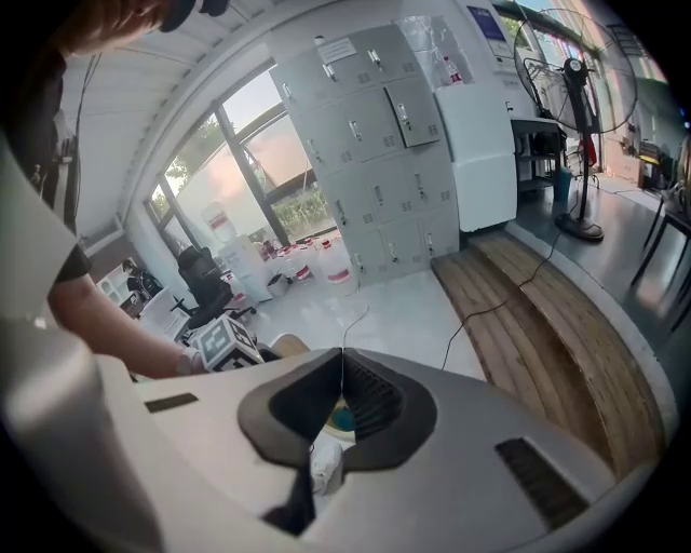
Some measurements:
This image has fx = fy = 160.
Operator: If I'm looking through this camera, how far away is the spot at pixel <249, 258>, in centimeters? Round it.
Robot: 176 cm
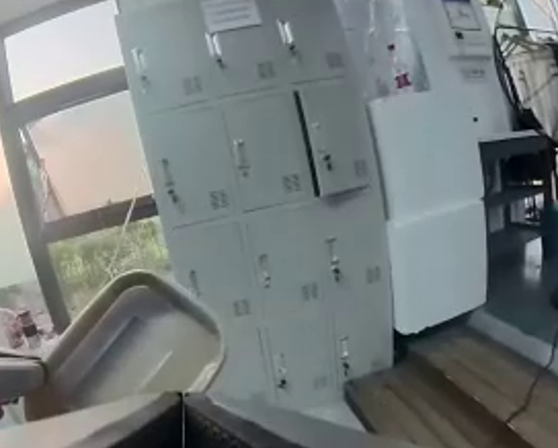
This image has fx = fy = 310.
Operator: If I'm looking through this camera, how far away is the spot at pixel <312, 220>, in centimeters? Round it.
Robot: 129 cm
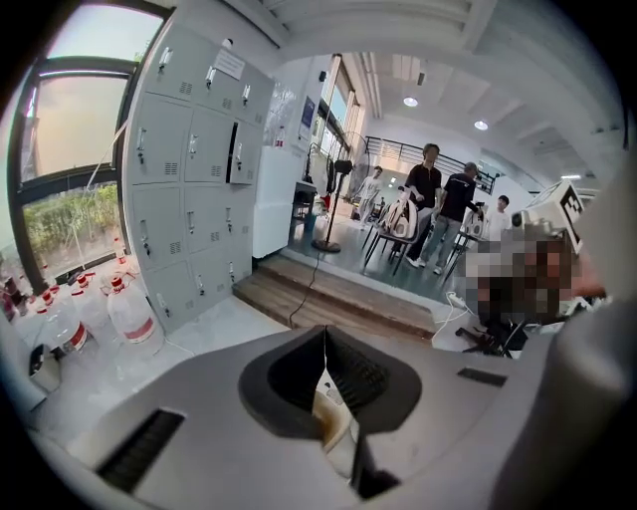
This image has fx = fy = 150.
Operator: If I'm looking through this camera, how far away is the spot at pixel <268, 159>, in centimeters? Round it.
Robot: 111 cm
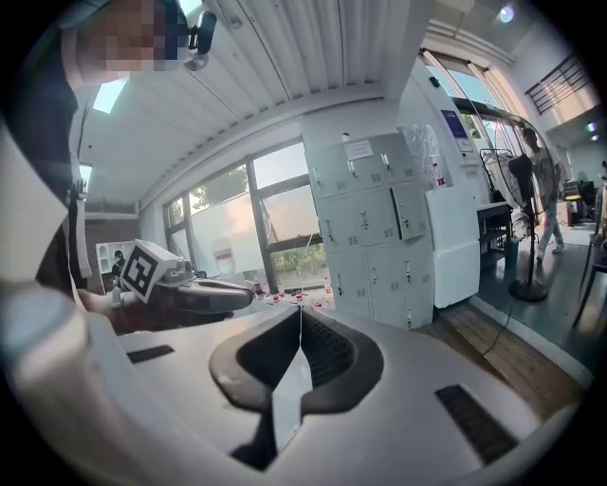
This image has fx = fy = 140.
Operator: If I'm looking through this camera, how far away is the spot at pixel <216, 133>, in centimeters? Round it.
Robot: 170 cm
